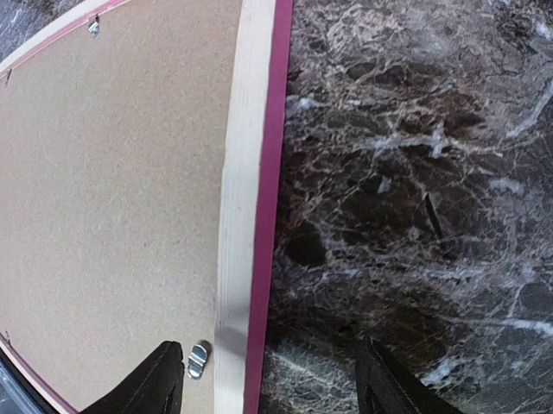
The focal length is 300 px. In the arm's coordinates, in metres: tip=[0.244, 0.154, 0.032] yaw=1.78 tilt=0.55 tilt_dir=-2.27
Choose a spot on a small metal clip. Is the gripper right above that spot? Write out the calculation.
Small metal clip: at (199, 357)
Where the gripper would land: (290, 331)
Gap right in the image: about -0.043 m
Gap up in the image: about -0.019 m
Image right, in the arm's axes = (cos(yaw), sin(yaw)) = (cos(1.78), sin(1.78)) = (-0.208, 0.978)
Image up, in the arm's axes = (-sin(yaw), cos(yaw)) = (-0.978, -0.208)
Move = gap right * image right + gap up * image up = -0.043 * (-0.208, 0.978) + (-0.019) * (-0.978, -0.208) = (0.028, -0.038) m
Target = tip + move = (0.244, 0.154) + (0.028, -0.038) = (0.272, 0.116) m
Length of the move = sqrt(0.028^2 + (-0.038)^2) = 0.047 m
Lined up (within 0.02 m)? 0.047 >= 0.02, so no
